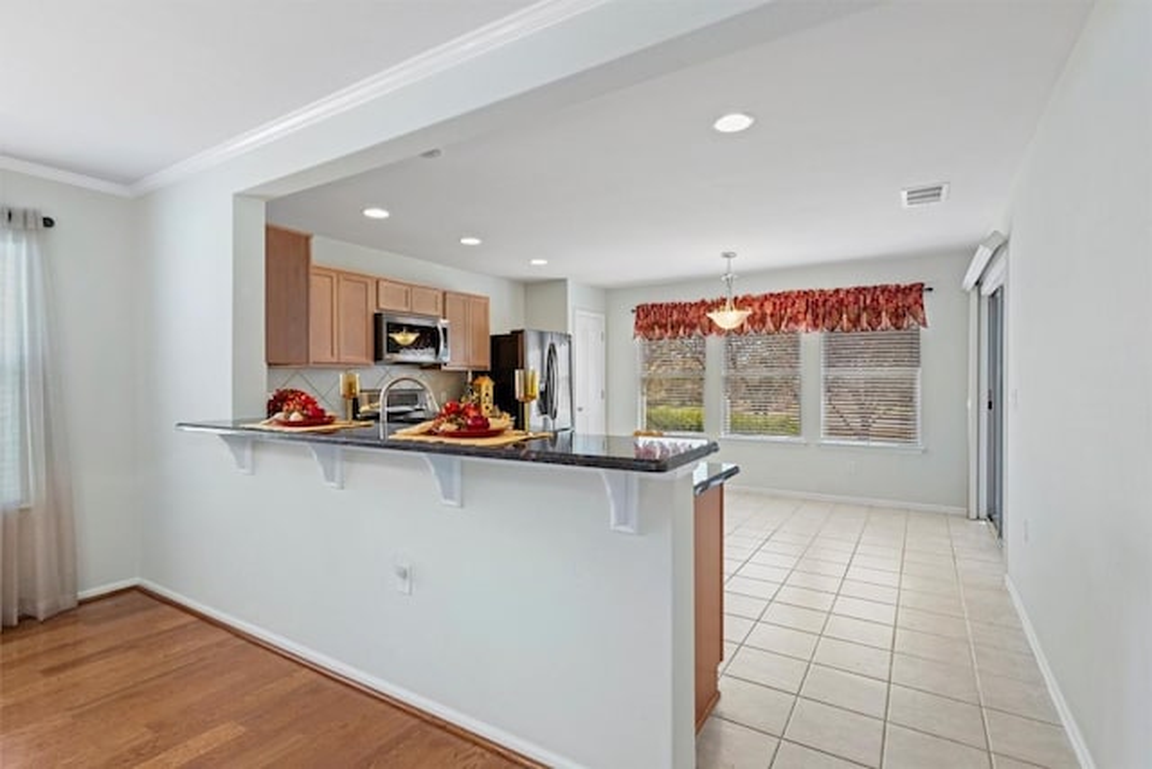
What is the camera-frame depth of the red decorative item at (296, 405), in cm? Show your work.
Opposite edges: (266, 411), (326, 412)
Actual span across the line of sight ≈ 27.8 cm
Span in the image = √((326 − 266)² + (412 − 411)²) = 60 px
Focal length ≈ 560 px
Distance = focal length × actual span ÷ span in the image = 560 × 27.8 ÷ 60 = 259.5 cm
